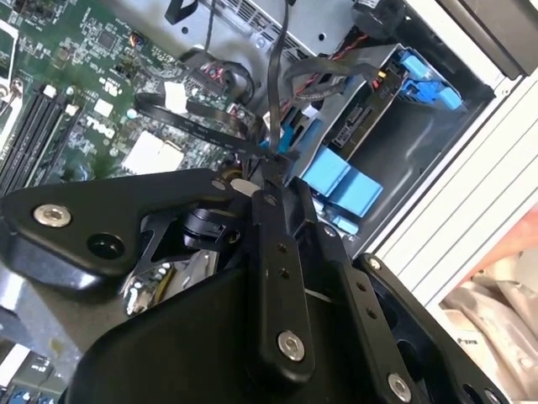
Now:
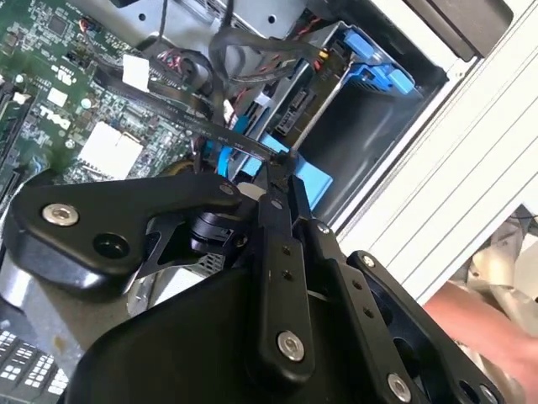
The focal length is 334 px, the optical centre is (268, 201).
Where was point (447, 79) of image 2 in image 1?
[494, 96]
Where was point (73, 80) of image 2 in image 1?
[119, 91]
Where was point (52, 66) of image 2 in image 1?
[100, 79]
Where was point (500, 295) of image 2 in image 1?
[507, 290]
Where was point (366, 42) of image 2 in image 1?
[421, 62]
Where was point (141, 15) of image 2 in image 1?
[184, 28]
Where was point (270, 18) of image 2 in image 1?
[320, 35]
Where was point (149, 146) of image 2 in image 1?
[188, 153]
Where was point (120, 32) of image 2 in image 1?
[164, 45]
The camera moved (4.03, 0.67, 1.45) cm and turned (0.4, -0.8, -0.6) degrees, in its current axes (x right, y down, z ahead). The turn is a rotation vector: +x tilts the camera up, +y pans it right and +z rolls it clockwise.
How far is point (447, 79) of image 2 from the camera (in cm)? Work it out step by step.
In image 1: (494, 96)
Lens distortion: small
Corrected for the turn = (494, 96) rotated by (-0.4, 0.8, 0.6) degrees = (501, 100)
Parallax in x = 501 - 447 = 54 px
Pixels from centre = 501 - 268 = 233 px
Depth = (focal length × move right - pixels from centre × move ahead) / parallax = (334 × 4.03 - 233 × 1.45) / 54 = (1346.02 - 337.85) / 54 = 1008.17 / 54 = 18.7 cm
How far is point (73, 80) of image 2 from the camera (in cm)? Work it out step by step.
In image 1: (119, 91)
Lens distortion: small
Corrected for the turn = (119, 91) rotated by (-0.4, 0.8, 0.6) degrees = (126, 93)
Parallax in x = 126 - 73 = 53 px
Pixels from centre = 126 - 268 = -142 px
Depth = (focal length × move right - pixels from centre × move ahead) / parallax = (334 × 4.03 - (-142) × 1.45) / 53 = (1346.02 - (-205.9)) / 53 = 1551.92 / 53 = 29.3 cm
